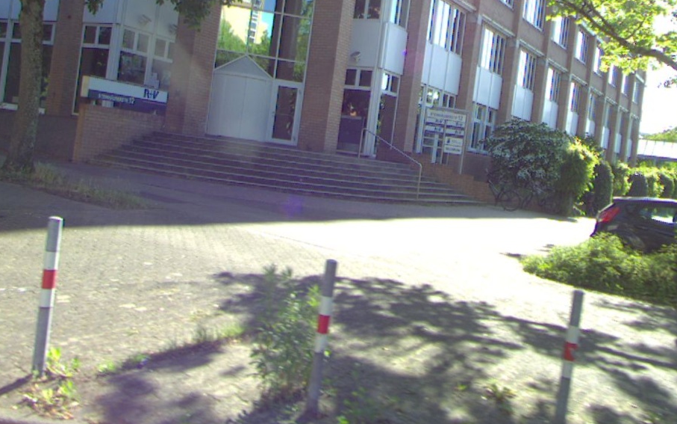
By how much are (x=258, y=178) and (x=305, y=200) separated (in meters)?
1.75

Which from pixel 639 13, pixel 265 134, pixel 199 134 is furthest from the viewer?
pixel 265 134

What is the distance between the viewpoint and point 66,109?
24142 mm

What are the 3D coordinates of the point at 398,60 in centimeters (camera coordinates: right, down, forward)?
(216, -530, 2643)

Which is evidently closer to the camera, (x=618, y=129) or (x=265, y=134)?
(x=265, y=134)

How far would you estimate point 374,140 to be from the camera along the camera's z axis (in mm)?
25807

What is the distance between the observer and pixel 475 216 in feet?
67.9

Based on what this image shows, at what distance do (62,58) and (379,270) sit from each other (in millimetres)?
18570

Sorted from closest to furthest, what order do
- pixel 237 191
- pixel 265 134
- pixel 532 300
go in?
1. pixel 532 300
2. pixel 237 191
3. pixel 265 134

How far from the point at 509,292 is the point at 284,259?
2.73 m

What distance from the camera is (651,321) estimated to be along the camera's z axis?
880 cm

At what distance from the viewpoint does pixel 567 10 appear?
44.6ft

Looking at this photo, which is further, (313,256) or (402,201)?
(402,201)

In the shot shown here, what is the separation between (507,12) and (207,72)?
18.8 m

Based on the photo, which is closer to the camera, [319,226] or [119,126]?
[319,226]

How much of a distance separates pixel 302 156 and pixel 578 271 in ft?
35.0

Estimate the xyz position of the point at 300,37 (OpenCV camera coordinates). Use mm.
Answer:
(-1533, -6766, 29340)

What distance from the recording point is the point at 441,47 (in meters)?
29.7

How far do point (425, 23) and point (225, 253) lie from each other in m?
20.4

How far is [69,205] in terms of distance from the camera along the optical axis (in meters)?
10.5

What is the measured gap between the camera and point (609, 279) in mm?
10549

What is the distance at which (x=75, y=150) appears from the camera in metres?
18.3

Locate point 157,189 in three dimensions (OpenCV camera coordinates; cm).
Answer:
(-361, -44, 1466)
